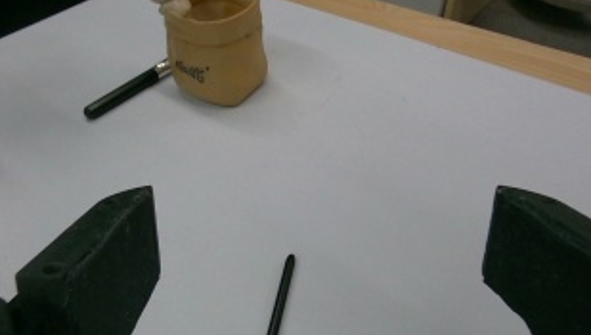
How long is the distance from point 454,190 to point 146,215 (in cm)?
23.5

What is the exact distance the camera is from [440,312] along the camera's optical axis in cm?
22.1

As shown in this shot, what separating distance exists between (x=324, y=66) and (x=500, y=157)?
174 millimetres

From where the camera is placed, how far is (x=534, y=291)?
86mm

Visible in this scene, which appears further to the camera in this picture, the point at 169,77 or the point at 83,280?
the point at 169,77

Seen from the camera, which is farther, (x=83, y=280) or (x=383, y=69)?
(x=383, y=69)

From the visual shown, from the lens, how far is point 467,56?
0.393 m

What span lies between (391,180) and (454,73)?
14.6 centimetres

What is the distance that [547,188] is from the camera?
0.278 m

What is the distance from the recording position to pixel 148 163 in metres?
0.310

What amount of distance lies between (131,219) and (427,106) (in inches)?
11.90

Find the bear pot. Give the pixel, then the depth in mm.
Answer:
(217,43), 310 mm

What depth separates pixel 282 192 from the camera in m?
0.284

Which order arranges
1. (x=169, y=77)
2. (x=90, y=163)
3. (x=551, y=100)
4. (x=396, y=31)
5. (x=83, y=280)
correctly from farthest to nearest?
1. (x=396, y=31)
2. (x=169, y=77)
3. (x=551, y=100)
4. (x=90, y=163)
5. (x=83, y=280)

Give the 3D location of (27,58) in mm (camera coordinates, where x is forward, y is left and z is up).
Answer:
(428, 281, 114)

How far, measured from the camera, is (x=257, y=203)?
279 millimetres

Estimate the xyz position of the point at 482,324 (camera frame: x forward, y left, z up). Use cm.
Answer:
(21.5, -9.7, -8.2)

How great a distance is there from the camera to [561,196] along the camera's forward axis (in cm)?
27.3
